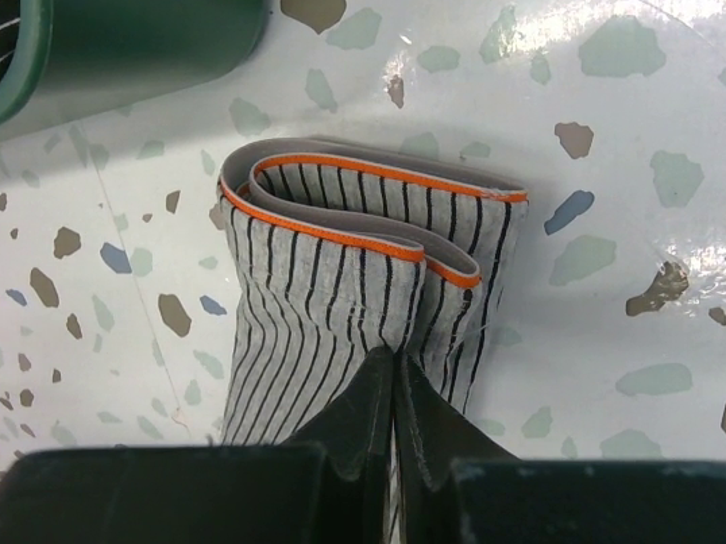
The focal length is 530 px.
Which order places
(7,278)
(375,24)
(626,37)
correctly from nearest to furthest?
(626,37) < (375,24) < (7,278)

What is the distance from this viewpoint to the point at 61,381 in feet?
0.862

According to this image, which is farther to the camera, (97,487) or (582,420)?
(582,420)

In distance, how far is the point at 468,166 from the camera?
0.153 metres

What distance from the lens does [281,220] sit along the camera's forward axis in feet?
0.456

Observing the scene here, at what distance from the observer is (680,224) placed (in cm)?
13.6

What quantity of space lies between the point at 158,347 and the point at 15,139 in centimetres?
9.9

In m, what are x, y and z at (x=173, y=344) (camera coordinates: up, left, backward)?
(-0.030, 0.078, -0.224)

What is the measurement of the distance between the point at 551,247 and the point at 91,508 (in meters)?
0.140

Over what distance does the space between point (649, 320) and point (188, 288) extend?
0.536 ft

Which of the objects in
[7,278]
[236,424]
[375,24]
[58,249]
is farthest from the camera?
[7,278]

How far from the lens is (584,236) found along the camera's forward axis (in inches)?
5.76

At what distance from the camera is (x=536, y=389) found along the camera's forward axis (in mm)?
167

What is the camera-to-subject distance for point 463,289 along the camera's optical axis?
0.438 ft

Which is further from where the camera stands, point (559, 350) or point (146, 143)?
point (146, 143)

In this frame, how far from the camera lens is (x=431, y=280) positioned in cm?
13.6

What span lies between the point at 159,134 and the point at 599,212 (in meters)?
0.147

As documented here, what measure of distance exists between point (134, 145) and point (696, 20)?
178 mm

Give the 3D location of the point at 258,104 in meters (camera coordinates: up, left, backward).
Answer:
(0.053, 0.033, -0.172)

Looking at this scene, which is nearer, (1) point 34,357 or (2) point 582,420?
(2) point 582,420

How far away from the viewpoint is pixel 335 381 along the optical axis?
156 mm

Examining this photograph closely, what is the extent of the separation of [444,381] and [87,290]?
16.4 cm

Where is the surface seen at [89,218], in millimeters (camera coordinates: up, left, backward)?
(21, 108, -218)
